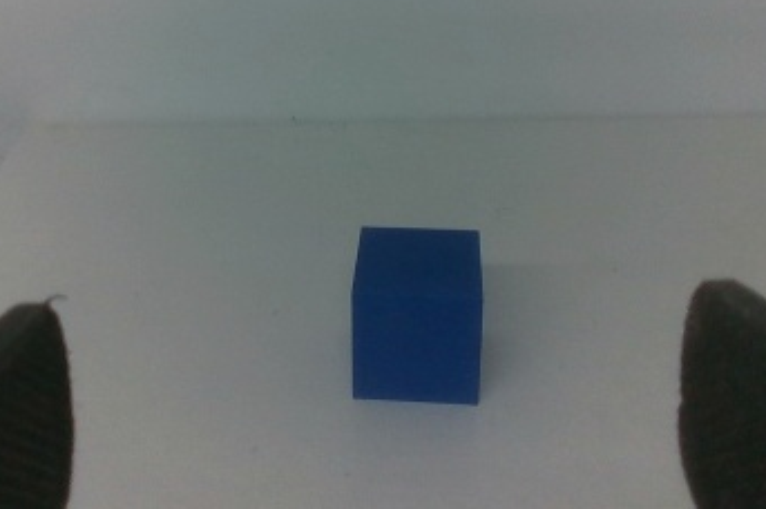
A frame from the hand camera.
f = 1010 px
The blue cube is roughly 5.0 centimeters across.
